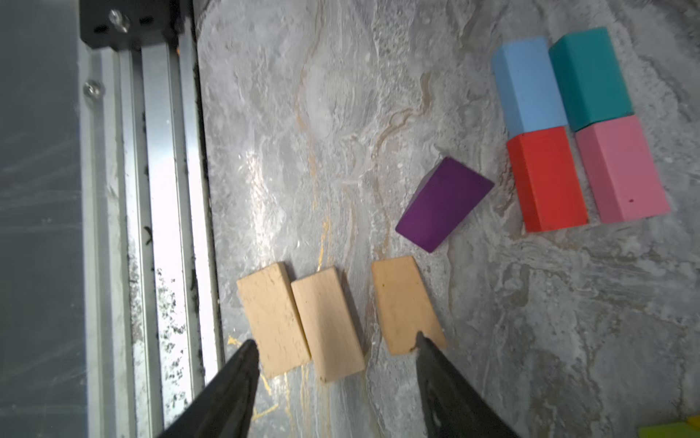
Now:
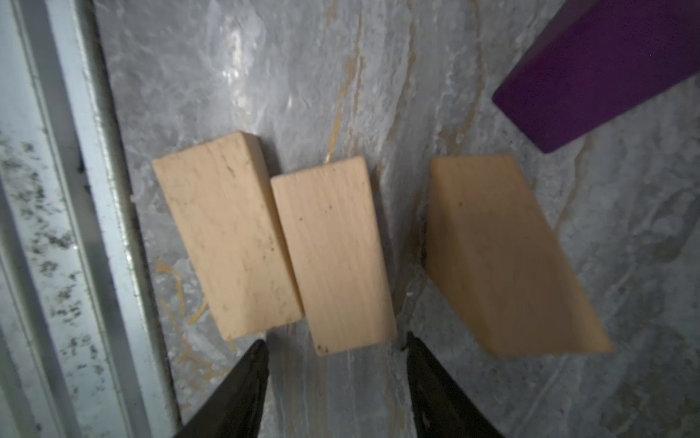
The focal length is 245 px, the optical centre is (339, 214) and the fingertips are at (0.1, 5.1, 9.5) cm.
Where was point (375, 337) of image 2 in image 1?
[352, 368]
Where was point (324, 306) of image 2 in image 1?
[321, 350]
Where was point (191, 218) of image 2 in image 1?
[252, 307]
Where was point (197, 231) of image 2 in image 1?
[255, 314]
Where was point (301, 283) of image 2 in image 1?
[308, 337]
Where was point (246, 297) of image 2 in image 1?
[280, 349]
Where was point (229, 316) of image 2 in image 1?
[270, 362]
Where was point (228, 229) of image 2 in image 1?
[271, 311]
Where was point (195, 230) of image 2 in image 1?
[254, 313]
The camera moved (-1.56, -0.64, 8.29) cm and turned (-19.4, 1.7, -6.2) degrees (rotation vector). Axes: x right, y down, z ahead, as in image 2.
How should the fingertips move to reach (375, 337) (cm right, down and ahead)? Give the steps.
In image 1: (352, 368)
Lens distortion: small, but non-square pixels can throw off triangulation
Depth by eye ≈ 8.1 cm
Right of the camera ≈ 1.2 cm
Down from the camera ≈ 3.8 cm
Offset = (right, down, depth) - fingertips = (1.2, 3.8, 8.1) - (0.1, 5.1, 9.5) = (1.1, -1.3, -1.4) cm
Is that point where the fingertips would close? no
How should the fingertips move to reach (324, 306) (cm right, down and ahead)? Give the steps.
In image 1: (321, 350)
Lens distortion: small, but non-square pixels can throw off triangulation
Depth by eye ≈ 7.9 cm
Right of the camera ≈ -0.5 cm
Down from the camera ≈ 2.8 cm
Offset = (right, down, depth) - fingertips = (-0.5, 2.8, 7.9) - (0.1, 5.1, 9.5) = (-0.6, -2.3, -1.6) cm
Is that point where the fingertips would close? no
